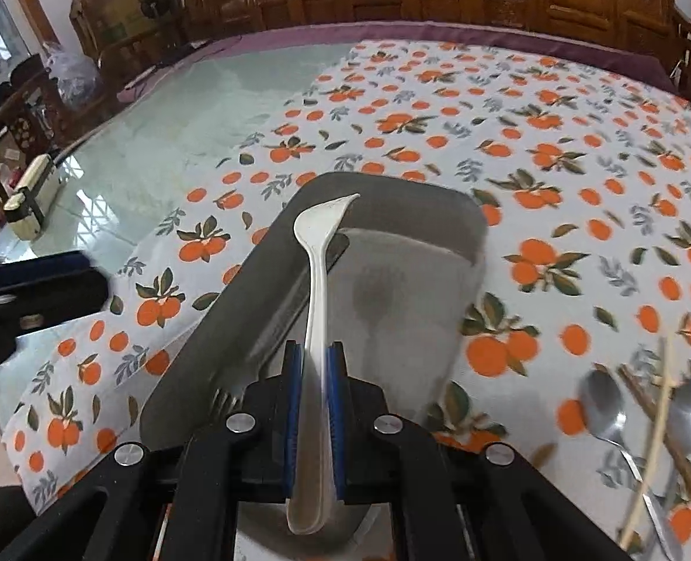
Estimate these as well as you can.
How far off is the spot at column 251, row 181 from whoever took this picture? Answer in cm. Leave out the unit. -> 34.4
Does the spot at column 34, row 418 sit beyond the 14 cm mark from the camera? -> Yes.
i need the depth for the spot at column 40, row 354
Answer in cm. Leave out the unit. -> 25.9
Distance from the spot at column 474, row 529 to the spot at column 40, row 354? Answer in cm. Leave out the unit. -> 38.7
